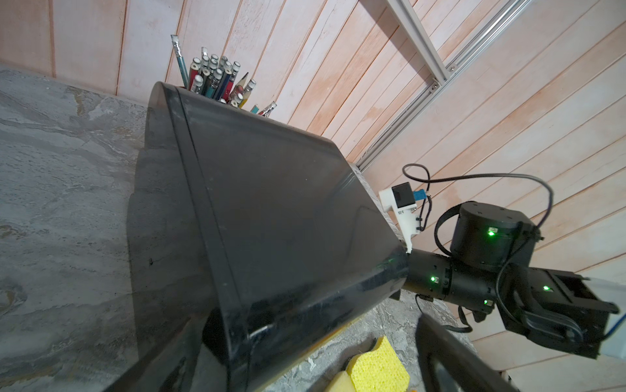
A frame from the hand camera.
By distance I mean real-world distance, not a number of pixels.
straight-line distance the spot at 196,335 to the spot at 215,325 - 0.8 centimeters
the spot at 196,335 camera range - 8.9 centimeters
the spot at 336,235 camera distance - 16.8 centimeters
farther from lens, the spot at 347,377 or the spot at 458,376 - The spot at 347,377
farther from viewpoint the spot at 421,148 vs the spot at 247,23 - The spot at 421,148
